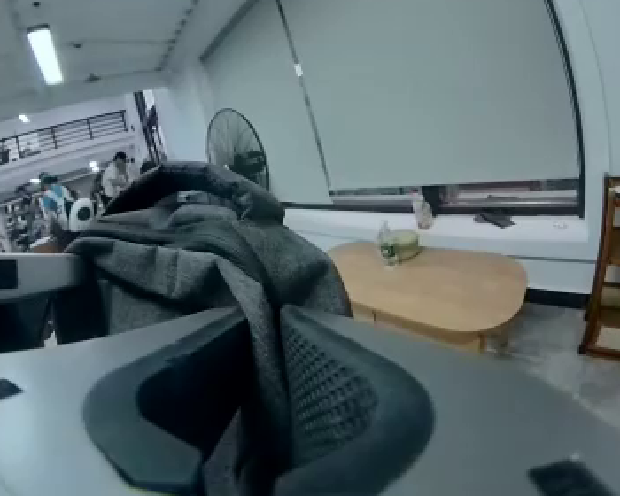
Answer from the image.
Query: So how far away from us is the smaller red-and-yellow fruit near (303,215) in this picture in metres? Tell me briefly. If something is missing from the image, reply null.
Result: null
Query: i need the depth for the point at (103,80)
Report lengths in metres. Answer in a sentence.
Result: The z-distance from the camera to the point at (103,80) is 2.94 m.
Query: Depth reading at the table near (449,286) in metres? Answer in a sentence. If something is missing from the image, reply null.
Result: The photo places the table near (449,286) at a depth of 1.16 m.
